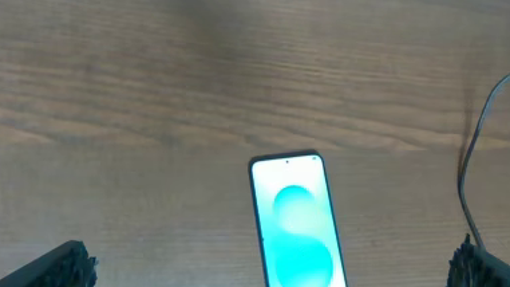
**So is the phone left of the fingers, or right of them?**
Right

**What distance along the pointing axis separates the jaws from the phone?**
9.6 inches

